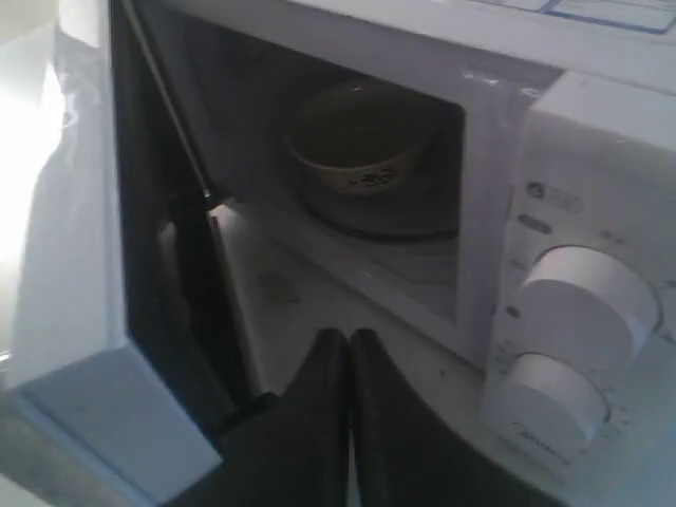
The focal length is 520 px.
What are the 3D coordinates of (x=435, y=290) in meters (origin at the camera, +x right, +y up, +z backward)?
(0.070, -0.042, -0.368)

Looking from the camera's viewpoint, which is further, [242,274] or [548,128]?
[242,274]

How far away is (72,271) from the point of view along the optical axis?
0.152 meters

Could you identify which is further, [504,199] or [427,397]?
[427,397]

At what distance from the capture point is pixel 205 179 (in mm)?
498

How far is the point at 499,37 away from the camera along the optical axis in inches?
7.91

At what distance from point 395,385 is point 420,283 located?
288mm

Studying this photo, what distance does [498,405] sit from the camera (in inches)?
12.14

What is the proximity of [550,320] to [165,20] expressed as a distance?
31.8 cm

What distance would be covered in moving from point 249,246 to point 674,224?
1.339ft

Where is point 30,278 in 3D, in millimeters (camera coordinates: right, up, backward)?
(-89, -13, -153)

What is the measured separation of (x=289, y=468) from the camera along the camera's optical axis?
2.58 inches

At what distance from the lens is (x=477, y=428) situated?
35.9 cm

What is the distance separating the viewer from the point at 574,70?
177 millimetres

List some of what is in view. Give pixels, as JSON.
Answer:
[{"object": "turntable plate", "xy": [392, 216]}]

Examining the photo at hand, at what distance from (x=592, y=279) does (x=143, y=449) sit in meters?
0.154

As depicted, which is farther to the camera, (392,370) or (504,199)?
(504,199)

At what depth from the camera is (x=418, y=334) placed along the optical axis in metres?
0.416
